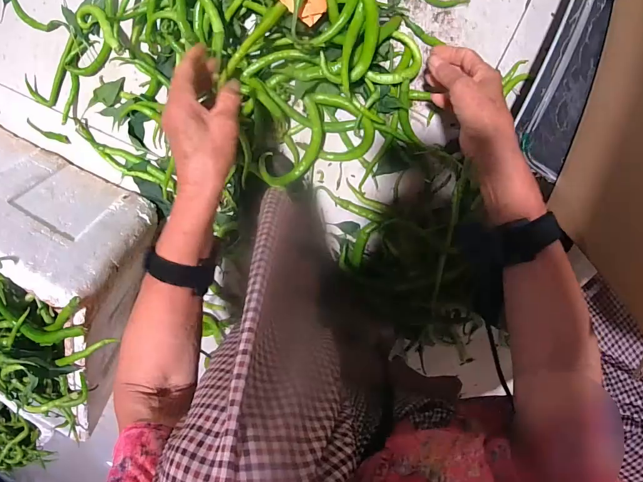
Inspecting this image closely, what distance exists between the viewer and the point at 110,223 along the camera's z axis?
17.89 inches

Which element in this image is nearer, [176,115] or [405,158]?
[176,115]

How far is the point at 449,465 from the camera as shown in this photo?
22.0 cm

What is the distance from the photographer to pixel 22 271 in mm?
324

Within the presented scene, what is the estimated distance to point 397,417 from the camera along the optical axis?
0.369 m

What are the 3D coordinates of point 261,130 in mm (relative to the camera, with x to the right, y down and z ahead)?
(-76, -140, 469)

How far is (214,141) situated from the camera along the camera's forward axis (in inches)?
12.17

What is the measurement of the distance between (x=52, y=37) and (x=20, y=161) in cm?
19.4

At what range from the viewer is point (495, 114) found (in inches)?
11.76

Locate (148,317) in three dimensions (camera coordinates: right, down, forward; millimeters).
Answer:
(-153, 73, 317)

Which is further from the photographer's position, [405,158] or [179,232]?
[405,158]

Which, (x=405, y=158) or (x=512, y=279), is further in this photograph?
(x=405, y=158)

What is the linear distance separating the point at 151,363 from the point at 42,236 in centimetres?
21.6

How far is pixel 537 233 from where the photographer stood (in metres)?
0.294

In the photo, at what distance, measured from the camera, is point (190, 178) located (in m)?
0.313

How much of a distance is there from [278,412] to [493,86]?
314mm

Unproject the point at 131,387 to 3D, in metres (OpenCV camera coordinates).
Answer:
(-0.168, 0.138, 0.301)

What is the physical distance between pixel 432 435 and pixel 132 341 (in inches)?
10.81

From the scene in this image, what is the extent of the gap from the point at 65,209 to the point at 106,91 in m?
0.173

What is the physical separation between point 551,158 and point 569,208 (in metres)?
0.069

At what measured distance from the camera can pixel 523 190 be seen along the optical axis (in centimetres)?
29.2
